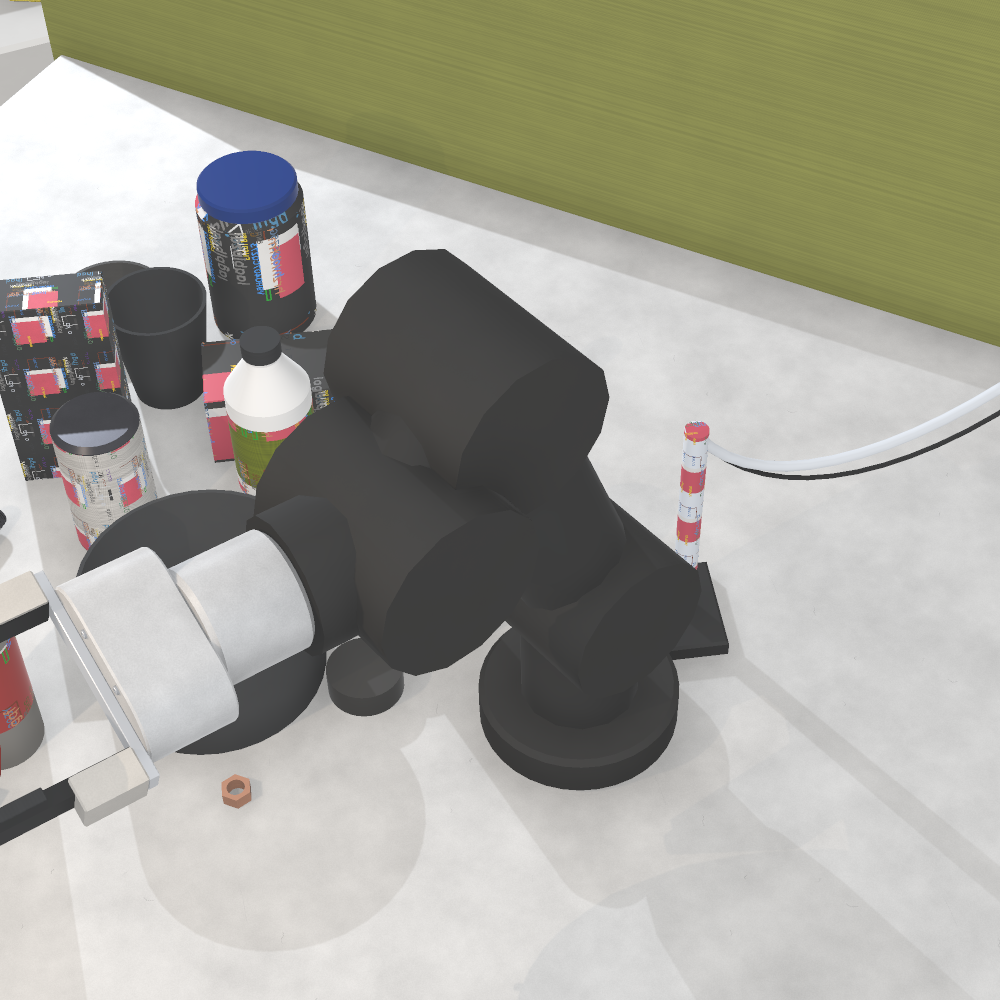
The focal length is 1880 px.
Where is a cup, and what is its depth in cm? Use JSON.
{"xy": [165, 354], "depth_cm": 150.7}
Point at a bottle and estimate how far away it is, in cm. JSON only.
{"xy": [263, 402], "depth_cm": 139.4}
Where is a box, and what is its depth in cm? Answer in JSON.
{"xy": [54, 357], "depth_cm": 141.8}
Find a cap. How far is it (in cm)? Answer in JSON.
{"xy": [362, 680], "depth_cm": 133.8}
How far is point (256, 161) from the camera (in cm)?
154.9
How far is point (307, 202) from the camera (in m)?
1.748
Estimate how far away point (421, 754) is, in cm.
132.0
